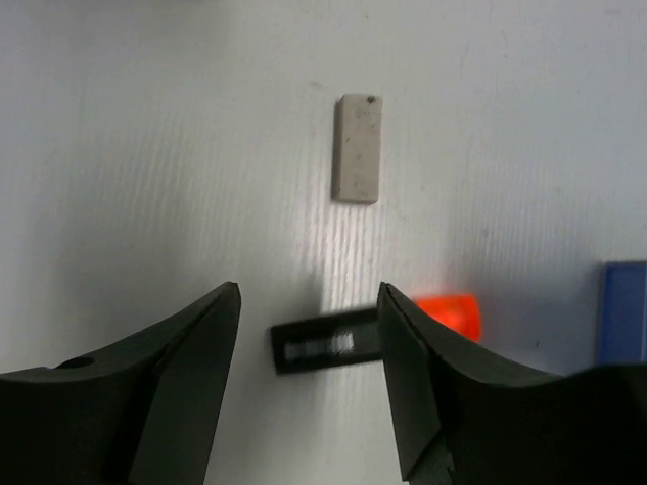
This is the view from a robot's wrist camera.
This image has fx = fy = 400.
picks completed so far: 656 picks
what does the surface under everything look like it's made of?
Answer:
maybe painted wood or laminate
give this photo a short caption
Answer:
gripper over a few items on a pale surface
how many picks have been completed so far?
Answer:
656 picks
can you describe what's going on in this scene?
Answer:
two dark gripper fingers reach in from the bottom over a pale, slightly shiny surface. a black item and something bright orange sit by the fingers, with a small greyish-beige block further up. part of a blue object shows at the right edge.
Camera-to-pixel (266, 313) range? I need it in centimeters.
Answer:
19.8
